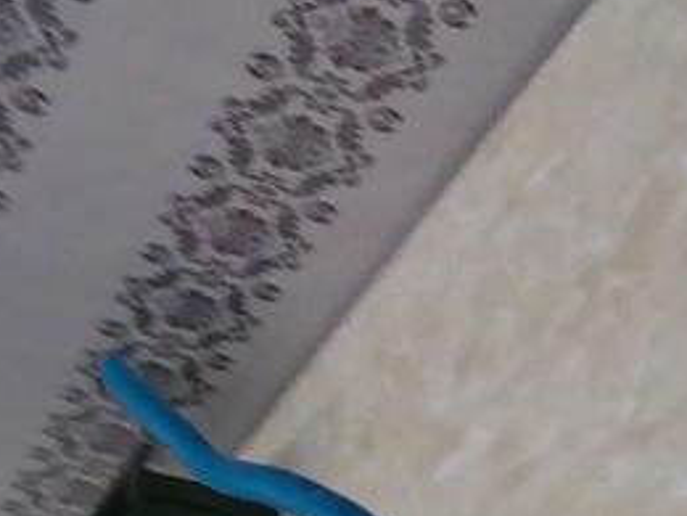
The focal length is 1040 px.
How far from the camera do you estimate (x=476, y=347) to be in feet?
1.326

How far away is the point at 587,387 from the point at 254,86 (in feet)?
0.638

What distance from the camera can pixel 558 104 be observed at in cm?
40.4

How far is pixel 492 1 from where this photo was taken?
0.413 m

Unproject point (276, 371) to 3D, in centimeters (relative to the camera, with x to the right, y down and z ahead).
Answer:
(-3.5, 6.1, 56.9)

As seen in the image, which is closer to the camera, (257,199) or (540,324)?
(540,324)

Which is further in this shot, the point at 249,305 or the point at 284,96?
the point at 249,305

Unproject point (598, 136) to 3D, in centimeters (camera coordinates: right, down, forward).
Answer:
(9.3, -4.4, 37.2)

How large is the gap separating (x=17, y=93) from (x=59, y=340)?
0.152 metres

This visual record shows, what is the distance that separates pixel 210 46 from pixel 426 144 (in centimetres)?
10.2

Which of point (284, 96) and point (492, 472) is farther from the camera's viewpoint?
point (284, 96)

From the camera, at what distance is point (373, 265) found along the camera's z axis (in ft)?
1.686

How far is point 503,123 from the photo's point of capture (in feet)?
1.446

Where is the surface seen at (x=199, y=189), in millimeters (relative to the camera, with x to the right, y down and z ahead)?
(-64, -31, 480)

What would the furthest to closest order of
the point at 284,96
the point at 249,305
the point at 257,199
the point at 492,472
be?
the point at 249,305
the point at 257,199
the point at 284,96
the point at 492,472

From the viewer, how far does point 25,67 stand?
43.3 centimetres

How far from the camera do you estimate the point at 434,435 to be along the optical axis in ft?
1.359

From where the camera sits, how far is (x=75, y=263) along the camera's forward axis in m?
0.510

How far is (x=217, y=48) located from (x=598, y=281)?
0.602 ft

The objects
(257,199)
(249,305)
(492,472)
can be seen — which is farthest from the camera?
(249,305)

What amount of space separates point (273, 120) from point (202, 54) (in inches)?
1.68

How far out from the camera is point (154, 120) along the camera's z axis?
0.452m

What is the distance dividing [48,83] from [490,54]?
180 millimetres
